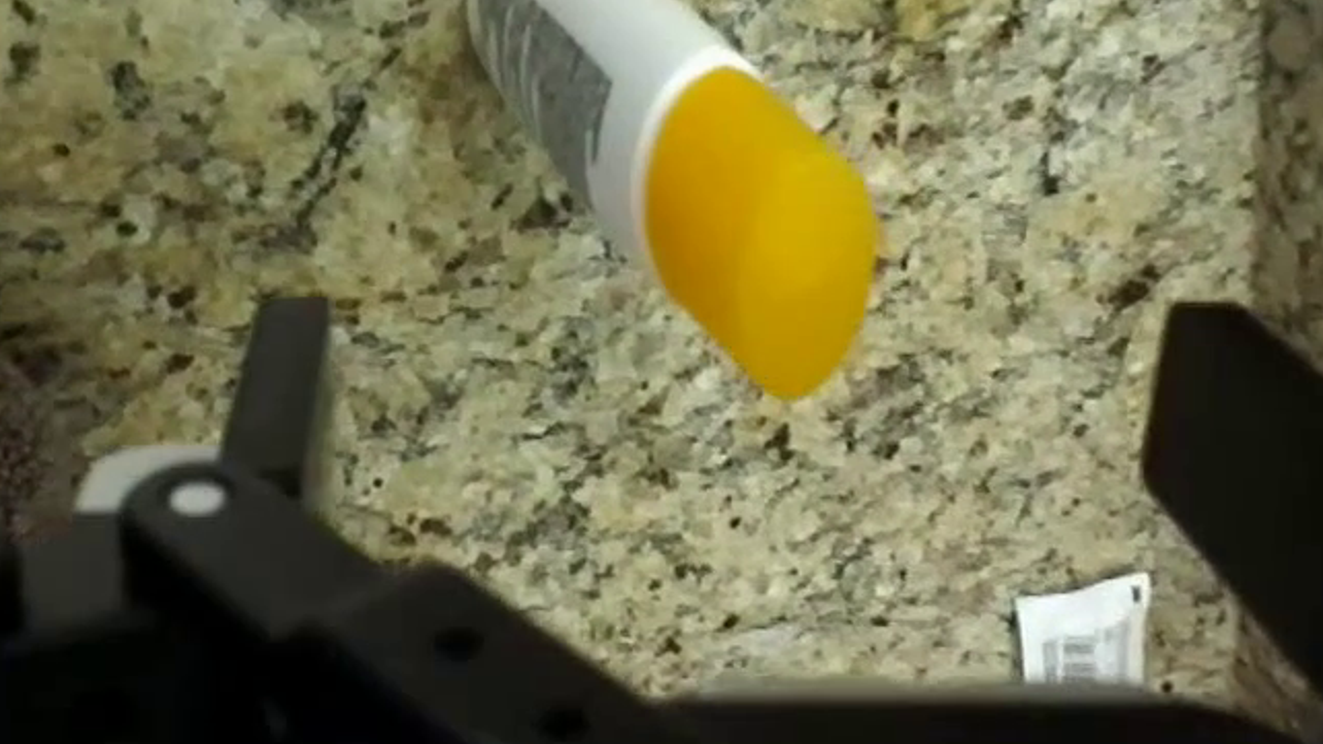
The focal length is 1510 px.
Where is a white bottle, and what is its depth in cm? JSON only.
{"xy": [728, 198], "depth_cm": 19.1}
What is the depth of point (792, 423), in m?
0.36
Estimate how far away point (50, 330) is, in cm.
29.3
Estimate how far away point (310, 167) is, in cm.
29.2
